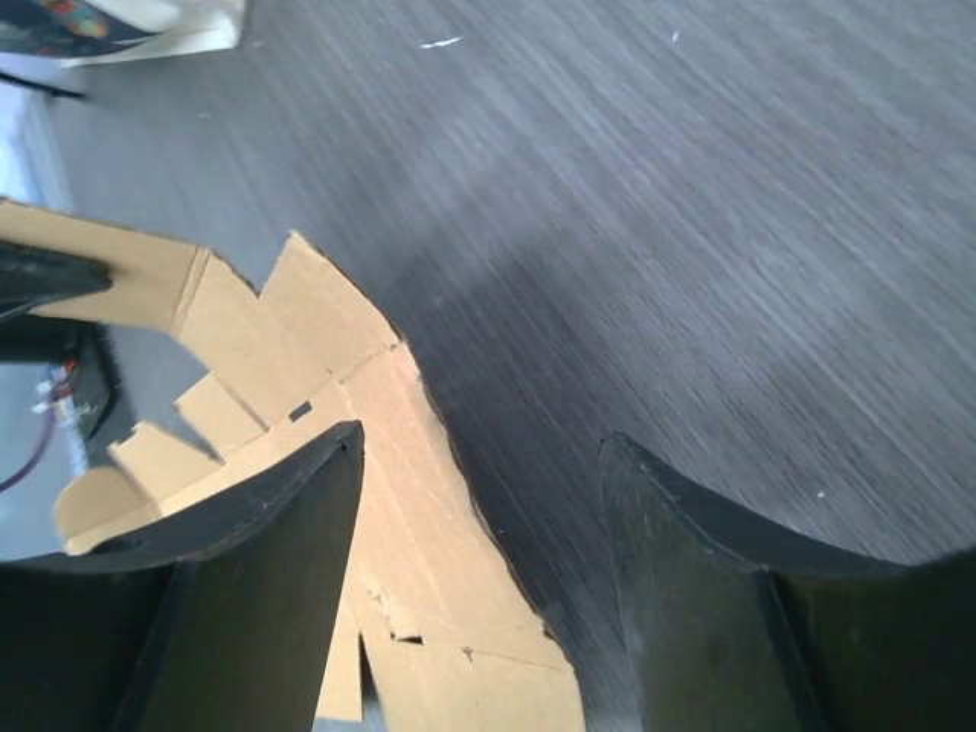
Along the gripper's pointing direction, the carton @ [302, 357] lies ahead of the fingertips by 2 inches.
